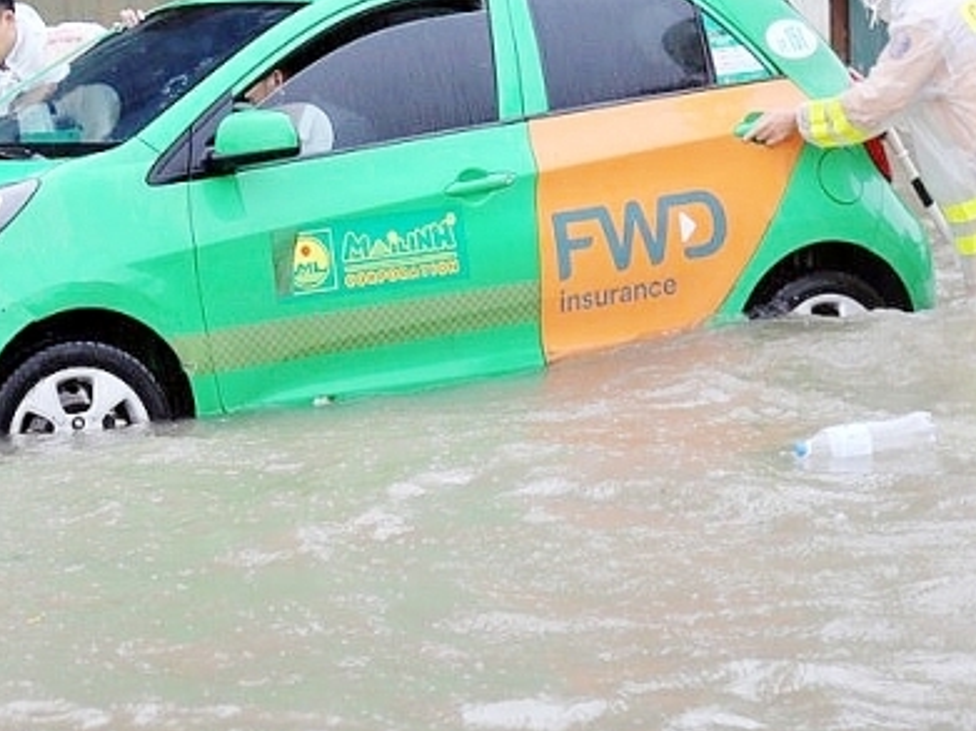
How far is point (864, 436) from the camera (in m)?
7.344
